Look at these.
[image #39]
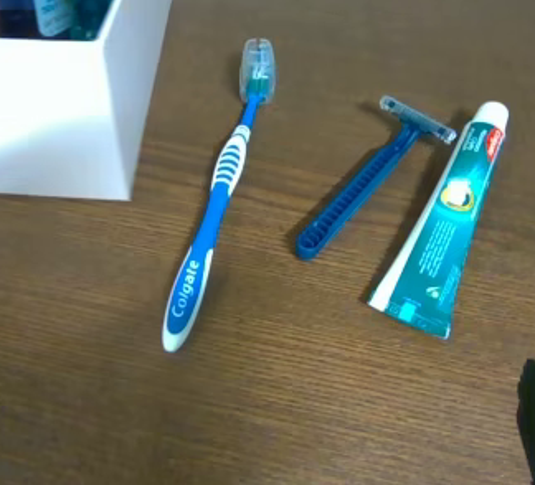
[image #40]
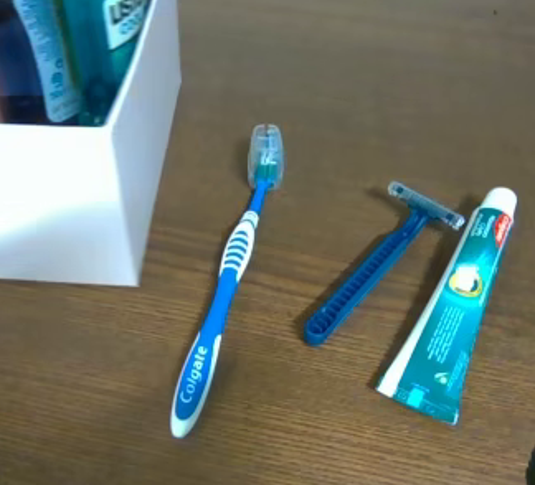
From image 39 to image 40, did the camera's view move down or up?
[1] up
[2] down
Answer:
1
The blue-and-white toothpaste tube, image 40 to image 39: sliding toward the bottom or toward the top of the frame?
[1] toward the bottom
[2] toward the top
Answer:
2
